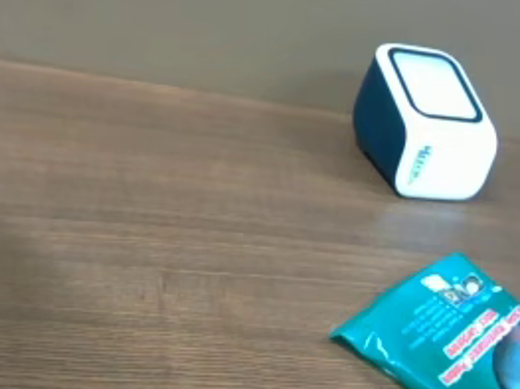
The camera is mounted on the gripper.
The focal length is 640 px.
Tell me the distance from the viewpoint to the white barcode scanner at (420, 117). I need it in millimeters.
509mm

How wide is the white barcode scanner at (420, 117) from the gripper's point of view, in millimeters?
111mm

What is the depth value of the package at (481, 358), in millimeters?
372mm

